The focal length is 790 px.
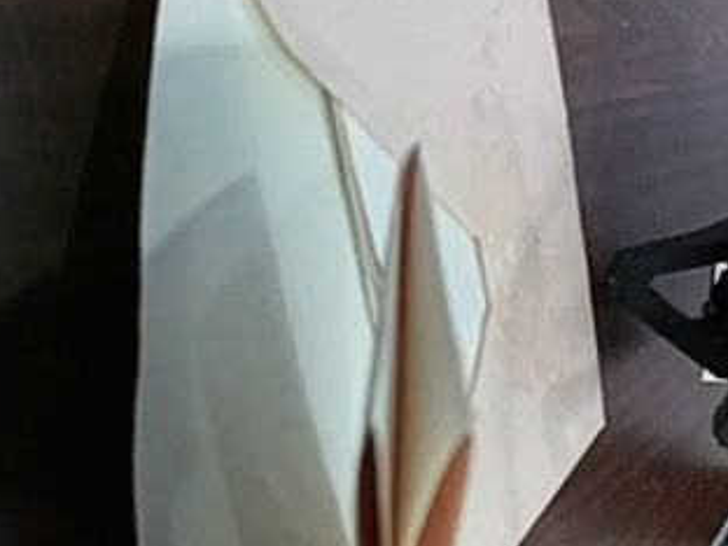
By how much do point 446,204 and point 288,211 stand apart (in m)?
0.048

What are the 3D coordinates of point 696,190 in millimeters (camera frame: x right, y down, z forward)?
(146, -37, 324)

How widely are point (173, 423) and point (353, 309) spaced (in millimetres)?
44

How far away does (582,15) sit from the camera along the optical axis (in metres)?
0.224

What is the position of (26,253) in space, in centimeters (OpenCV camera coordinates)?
(-4.4, -0.3, 9.7)

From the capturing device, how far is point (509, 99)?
189 mm

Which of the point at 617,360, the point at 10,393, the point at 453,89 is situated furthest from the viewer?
the point at 617,360

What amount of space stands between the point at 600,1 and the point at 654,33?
2.09 inches

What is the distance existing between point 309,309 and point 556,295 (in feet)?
0.325

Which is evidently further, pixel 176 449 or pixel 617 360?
pixel 617 360

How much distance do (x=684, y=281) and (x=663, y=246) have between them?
6.8cm

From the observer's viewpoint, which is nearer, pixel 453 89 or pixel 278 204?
pixel 278 204

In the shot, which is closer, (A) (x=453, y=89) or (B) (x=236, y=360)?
(B) (x=236, y=360)

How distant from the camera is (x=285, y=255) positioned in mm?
133

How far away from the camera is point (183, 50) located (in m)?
0.113

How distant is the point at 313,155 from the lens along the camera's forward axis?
0.137 m

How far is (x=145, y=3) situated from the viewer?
10.9 centimetres

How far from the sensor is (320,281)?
0.140 meters

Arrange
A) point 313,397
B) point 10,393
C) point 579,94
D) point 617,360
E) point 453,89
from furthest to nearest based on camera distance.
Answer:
point 617,360 → point 579,94 → point 453,89 → point 313,397 → point 10,393

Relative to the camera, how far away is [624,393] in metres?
0.264

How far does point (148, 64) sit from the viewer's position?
11.0cm

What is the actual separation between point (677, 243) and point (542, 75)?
7.8 centimetres

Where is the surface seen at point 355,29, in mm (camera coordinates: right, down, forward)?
(-2, -46, 144)
